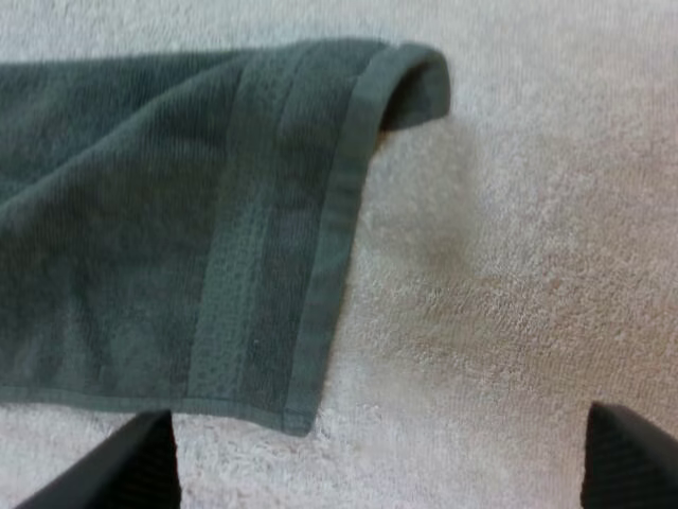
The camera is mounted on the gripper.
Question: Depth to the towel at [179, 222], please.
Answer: Approx. 33.1cm.

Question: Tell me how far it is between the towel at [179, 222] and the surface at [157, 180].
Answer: Approx. 2.3cm.

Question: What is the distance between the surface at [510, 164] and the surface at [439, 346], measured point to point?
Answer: Approx. 10.1cm.

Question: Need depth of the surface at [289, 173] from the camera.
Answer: Approx. 32.9cm.

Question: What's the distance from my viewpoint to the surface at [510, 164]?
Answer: Approx. 33.6cm.

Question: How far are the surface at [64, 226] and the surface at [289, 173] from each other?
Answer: Approx. 11.7cm.

